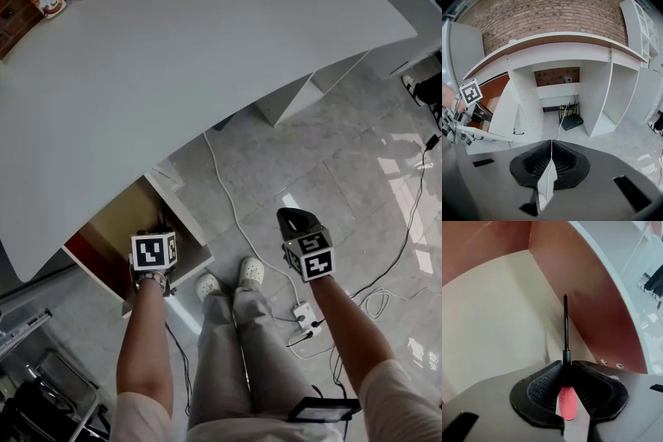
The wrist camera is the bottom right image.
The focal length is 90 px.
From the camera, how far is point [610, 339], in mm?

94 millimetres

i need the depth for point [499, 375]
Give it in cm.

11.6 centimetres

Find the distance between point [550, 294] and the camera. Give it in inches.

5.2 inches

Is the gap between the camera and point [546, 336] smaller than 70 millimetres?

No

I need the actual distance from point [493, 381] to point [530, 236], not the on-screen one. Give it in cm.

22.2 centimetres

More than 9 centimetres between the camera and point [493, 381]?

Yes

